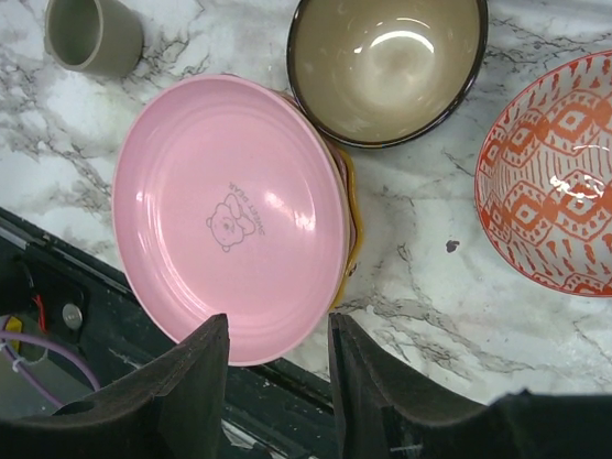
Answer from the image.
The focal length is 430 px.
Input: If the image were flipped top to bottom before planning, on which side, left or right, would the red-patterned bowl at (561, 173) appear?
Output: right
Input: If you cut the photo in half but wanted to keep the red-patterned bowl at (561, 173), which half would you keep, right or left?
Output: right
